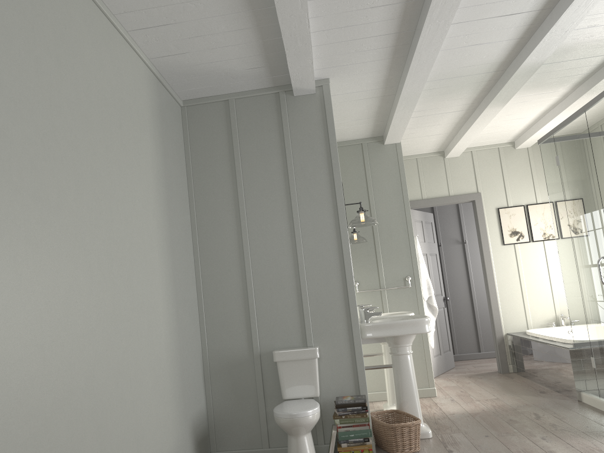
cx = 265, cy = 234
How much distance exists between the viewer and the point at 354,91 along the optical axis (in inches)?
170

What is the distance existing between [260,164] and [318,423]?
1.96m

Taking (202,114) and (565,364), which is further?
(565,364)

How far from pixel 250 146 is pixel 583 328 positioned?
10.4 feet

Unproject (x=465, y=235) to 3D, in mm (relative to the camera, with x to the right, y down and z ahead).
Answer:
(2944, 6, 7690)

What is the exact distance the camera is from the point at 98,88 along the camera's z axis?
258 cm

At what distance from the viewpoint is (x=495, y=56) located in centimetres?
391

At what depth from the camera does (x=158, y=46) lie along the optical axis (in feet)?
10.7

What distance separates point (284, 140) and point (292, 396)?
74.3 inches

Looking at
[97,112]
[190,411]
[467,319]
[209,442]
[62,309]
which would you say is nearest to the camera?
[62,309]

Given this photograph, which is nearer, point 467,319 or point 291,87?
point 291,87

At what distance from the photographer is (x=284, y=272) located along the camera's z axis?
12.8 feet

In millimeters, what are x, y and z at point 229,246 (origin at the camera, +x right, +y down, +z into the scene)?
(-272, 93, 3970)

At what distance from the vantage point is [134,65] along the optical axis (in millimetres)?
3158

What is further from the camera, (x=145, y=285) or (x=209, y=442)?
(x=209, y=442)

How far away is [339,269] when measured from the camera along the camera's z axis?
151 inches

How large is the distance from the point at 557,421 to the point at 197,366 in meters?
2.80

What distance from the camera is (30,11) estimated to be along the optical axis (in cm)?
202

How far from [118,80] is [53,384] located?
66.8 inches

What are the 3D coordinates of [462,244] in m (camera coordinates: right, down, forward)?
(2.91, 0.15, 7.70)

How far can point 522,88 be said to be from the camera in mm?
4659

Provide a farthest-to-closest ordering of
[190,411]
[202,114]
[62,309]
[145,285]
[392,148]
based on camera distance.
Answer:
[392,148] → [202,114] → [190,411] → [145,285] → [62,309]

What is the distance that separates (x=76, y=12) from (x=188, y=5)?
658 millimetres
